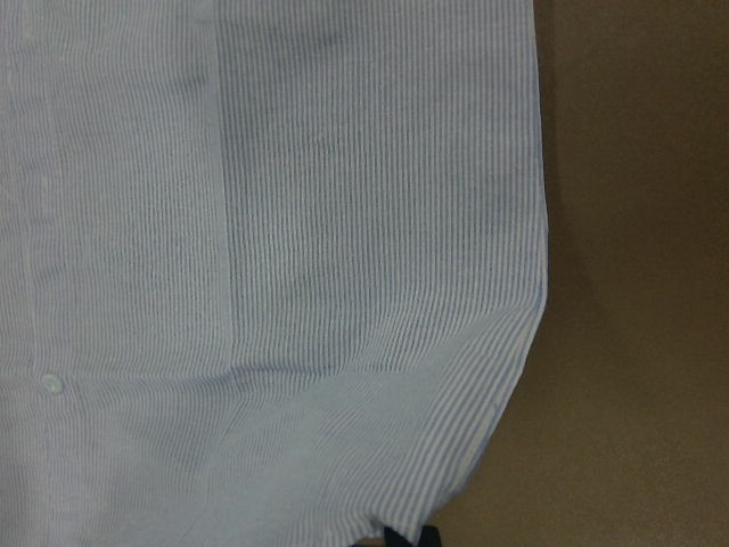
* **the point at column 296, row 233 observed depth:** 0.26 metres
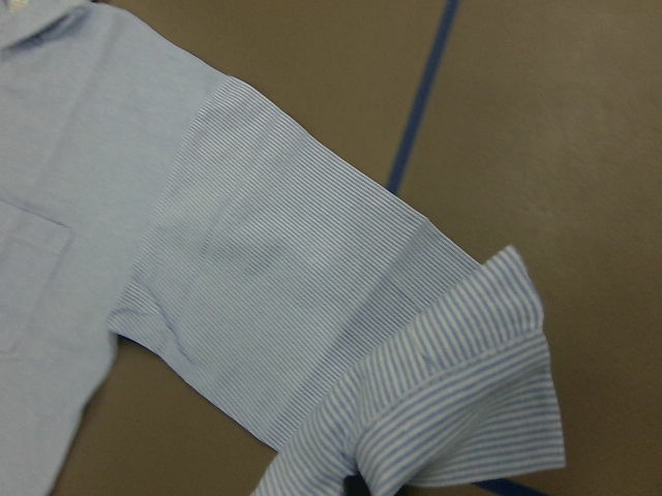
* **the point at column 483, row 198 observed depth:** 0.32 metres
